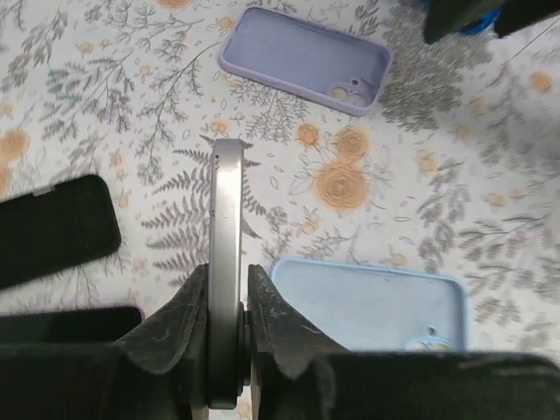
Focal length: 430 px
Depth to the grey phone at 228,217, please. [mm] about 107 millimetres
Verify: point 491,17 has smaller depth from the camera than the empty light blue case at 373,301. nope
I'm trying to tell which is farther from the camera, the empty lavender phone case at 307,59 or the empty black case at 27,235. the empty lavender phone case
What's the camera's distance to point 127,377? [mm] about 38 millimetres
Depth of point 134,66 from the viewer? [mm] about 403 millimetres
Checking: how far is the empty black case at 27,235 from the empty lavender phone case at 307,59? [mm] about 298 millimetres
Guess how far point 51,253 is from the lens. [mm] about 337 millimetres
